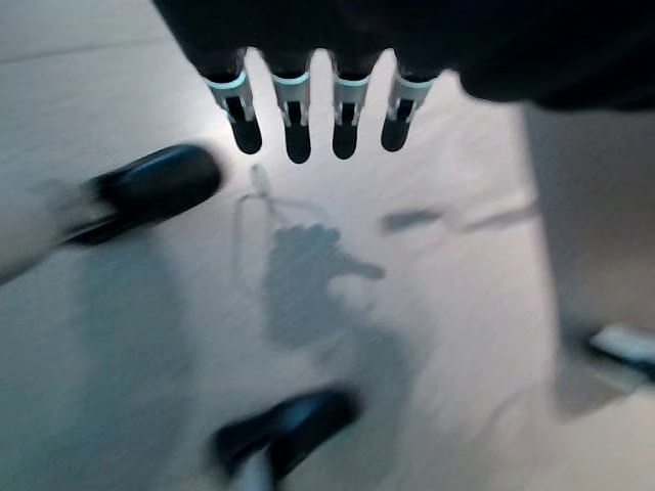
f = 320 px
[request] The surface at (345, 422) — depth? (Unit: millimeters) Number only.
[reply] 422
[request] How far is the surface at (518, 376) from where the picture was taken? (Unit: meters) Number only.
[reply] 0.489
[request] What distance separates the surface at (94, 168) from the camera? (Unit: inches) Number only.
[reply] 14.5
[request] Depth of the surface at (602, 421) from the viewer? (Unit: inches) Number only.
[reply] 20.4
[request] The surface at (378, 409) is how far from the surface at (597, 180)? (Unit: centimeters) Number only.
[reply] 46.7
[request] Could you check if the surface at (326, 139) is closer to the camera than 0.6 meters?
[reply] yes
